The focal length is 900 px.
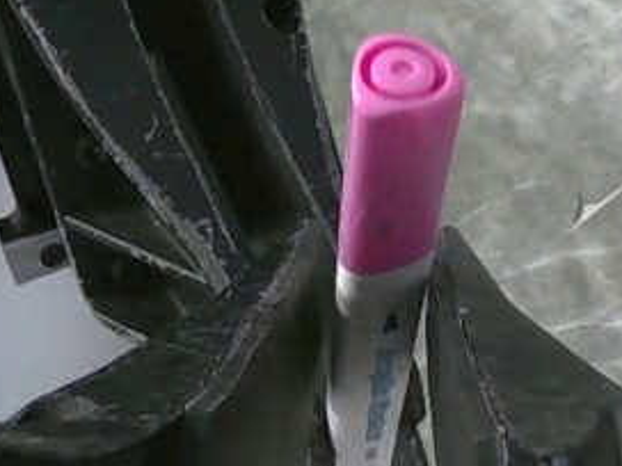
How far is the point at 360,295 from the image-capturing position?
0.12 m

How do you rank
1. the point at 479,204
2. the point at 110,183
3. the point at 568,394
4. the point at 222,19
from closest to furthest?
1. the point at 568,394
2. the point at 222,19
3. the point at 110,183
4. the point at 479,204

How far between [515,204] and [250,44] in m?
0.24

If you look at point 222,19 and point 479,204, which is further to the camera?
point 479,204

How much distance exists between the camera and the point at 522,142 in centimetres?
38.9

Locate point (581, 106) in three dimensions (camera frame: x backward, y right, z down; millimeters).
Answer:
(-367, 114, -53)

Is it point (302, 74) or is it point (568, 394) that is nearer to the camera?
point (568, 394)

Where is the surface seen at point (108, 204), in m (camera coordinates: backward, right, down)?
(-0.193, -0.042, -0.006)

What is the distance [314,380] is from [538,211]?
0.810 feet

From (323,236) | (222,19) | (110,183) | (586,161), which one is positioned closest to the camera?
(323,236)

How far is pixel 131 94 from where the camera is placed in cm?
16.3

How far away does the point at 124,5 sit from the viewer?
16.6 centimetres

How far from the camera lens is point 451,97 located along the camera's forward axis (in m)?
0.10

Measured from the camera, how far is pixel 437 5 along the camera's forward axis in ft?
1.50

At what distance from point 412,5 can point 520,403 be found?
42.2 centimetres

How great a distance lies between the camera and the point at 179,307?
19.9cm

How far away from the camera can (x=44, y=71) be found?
0.591 feet

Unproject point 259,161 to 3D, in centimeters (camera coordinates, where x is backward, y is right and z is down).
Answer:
(-17.0, -0.9, -1.4)

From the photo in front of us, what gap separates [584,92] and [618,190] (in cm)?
4.9

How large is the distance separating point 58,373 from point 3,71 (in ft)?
1.77

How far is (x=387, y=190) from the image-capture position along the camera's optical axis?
0.343 feet

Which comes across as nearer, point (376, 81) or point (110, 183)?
point (376, 81)

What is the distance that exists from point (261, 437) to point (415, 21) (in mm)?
392
